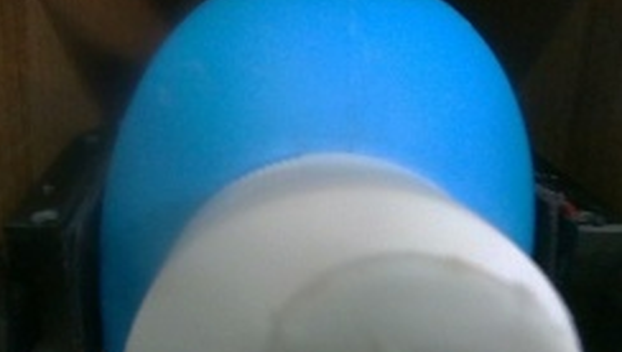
**What's the distance to the spot at pixel (373,82) from the camera position in cm? Use a full sentence.**
The distance from the camera to the spot at pixel (373,82) is 7.5 centimetres.

**The spot at pixel (65,297) closer than 9 centimetres to the lens?**
Yes.

**So is the spot at pixel (613,327) further from the camera than 20 centimetres, would you say?**
No.

**What's the distance between the spot at pixel (462,128) and the spot at pixel (65,297) in cm? Use a full sentence.**
The estimated distance from the spot at pixel (65,297) to the spot at pixel (462,128) is 5.8 centimetres.

**Could you check if the spot at pixel (462,128) is closer to the camera than 14 centimetres?**
Yes.

**What's the camera depth reading for the spot at pixel (274,59) in cm? Use a full sentence.**
The distance between the camera and the spot at pixel (274,59) comes out to 7.3 centimetres.

**what is distance of the spot at pixel (24,233) to the camera
(in cm) Use a full sentence.**
Looking through the camera, the spot at pixel (24,233) is about 6.8 centimetres away.

